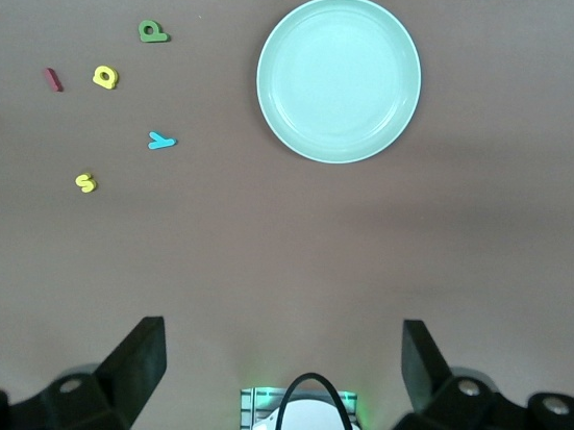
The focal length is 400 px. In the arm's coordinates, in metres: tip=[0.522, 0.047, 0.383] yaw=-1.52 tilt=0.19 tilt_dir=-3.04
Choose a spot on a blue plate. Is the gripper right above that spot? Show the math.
Blue plate: at (338, 78)
Going straight down, the gripper lands at: (299, 140)
Error right in the picture ~ 0.050 m
Error up in the picture ~ 0.077 m
Picture right, in the arm's axes = (cos(yaw), sin(yaw)) = (cos(-1.52), sin(-1.52)) = (0.051, -0.999)
Picture up, in the arm's axes = (-sin(yaw), cos(yaw)) = (0.999, 0.051)
Move = error right * picture right + error up * picture up = 0.050 * (0.051, -0.999) + 0.077 * (0.999, 0.051) = (0.079, -0.046) m
Target = tip + move = (0.522, 0.047) + (0.079, -0.046) = (0.601, 0.001) m
Length of the move = sqrt(0.079**2 + (-0.046)**2) = 0.091 m
Lined up (within 0.02 m)? 0.091 >= 0.02, so no
